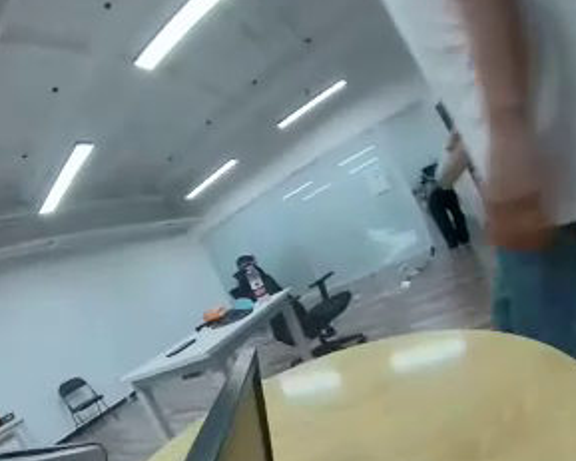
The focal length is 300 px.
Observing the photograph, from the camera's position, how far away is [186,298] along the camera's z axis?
6073 mm

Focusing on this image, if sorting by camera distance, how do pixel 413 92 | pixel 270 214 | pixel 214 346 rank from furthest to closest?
pixel 270 214, pixel 413 92, pixel 214 346

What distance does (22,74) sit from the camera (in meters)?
2.290

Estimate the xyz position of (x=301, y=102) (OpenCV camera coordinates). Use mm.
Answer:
(338, -2435, 6184)

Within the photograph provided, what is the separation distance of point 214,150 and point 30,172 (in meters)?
3.976

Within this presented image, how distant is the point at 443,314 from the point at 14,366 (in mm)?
4953

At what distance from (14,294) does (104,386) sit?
2.023 m

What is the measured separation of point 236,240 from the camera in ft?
22.602

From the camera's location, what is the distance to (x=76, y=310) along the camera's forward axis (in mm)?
3880

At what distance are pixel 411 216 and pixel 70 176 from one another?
534.3cm

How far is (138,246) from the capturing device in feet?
18.783

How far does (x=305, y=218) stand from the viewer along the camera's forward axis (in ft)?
20.971

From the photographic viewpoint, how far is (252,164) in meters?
6.711

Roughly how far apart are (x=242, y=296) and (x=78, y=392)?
10.048ft

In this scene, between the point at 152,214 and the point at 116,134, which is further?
the point at 152,214

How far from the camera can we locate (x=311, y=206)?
635.6cm

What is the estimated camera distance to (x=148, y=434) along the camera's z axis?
2163 millimetres

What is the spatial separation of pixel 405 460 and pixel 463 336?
0.257 m

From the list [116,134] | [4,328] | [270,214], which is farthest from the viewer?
[270,214]

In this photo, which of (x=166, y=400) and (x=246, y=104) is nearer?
(x=166, y=400)

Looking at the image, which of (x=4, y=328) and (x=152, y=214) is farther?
(x=152, y=214)

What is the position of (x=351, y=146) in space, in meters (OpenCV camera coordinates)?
(1.193, -1.552, 6.095)

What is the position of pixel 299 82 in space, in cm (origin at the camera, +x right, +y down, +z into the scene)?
(30.9, -265.6, 578.2)
